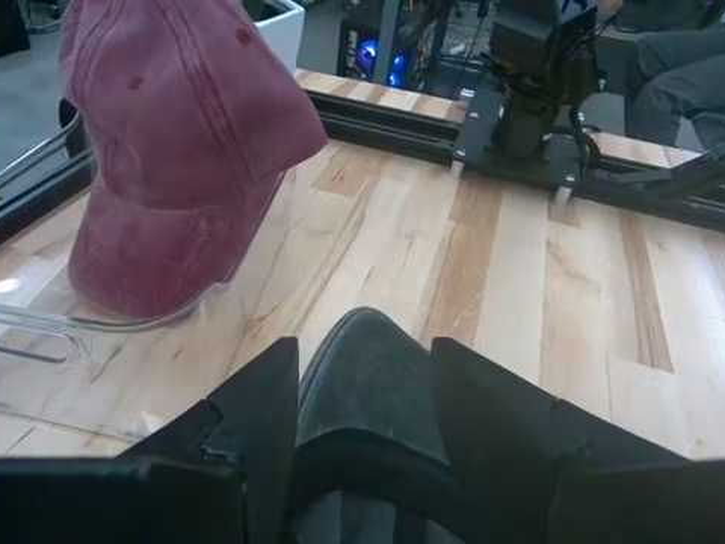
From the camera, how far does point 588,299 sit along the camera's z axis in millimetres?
392

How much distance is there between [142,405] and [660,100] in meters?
2.02

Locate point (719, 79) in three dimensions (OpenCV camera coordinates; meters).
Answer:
(1.163, -0.630, 1.691)

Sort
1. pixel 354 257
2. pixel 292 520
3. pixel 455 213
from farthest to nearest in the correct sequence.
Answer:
1. pixel 455 213
2. pixel 354 257
3. pixel 292 520

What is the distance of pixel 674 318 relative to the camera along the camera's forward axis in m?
0.39

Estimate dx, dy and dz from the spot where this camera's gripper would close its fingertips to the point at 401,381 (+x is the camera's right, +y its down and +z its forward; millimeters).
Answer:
(20, 41, 167)

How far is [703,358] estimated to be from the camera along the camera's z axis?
0.36 metres

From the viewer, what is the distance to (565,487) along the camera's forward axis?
6.0 centimetres

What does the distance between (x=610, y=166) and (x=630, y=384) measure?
29.0 cm

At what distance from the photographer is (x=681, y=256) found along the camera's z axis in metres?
0.46

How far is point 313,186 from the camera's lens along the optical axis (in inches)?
18.56

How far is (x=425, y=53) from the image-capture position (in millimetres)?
2511

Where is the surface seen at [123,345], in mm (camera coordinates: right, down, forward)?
(-153, 47, 299)

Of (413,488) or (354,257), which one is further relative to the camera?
(354,257)

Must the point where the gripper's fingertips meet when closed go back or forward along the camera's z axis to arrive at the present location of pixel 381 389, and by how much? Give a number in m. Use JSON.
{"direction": "forward", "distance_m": 0.151}

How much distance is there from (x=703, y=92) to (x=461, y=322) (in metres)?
1.83

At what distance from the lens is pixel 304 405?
20.3 cm

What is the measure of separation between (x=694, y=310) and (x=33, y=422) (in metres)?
0.46

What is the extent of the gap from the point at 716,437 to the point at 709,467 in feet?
1.10

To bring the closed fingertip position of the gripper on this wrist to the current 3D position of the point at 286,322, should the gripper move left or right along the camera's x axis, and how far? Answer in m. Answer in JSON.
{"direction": "left", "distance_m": 0.054}

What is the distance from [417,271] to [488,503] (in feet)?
1.04

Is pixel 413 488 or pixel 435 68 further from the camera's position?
pixel 435 68

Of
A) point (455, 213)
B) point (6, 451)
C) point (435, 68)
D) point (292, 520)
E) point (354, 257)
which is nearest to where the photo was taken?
point (292, 520)

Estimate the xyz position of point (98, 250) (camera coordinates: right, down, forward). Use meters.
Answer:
(-0.168, -0.014, 0.299)

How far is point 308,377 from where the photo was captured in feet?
0.71

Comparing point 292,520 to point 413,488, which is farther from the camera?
point 413,488

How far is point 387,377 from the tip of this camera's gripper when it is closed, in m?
0.16
